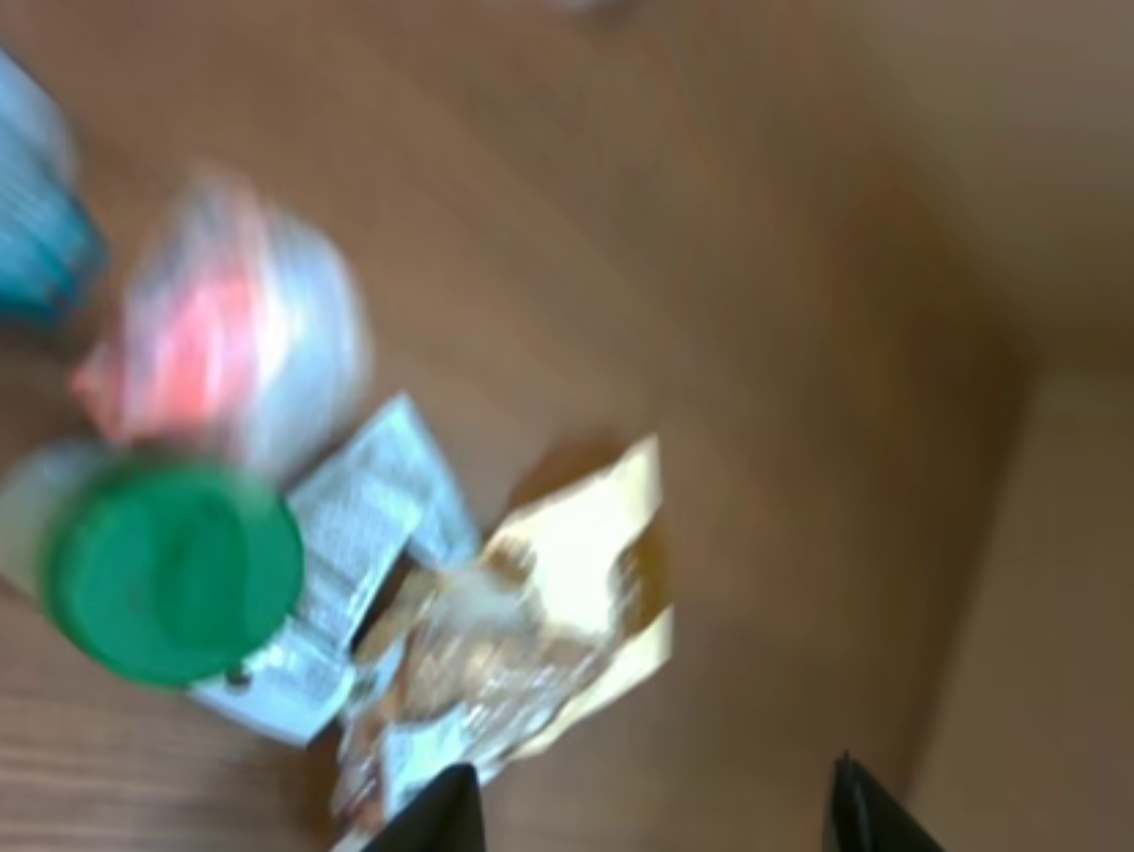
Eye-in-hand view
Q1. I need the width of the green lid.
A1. 6.4 cm.

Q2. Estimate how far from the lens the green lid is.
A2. 25.2 cm.

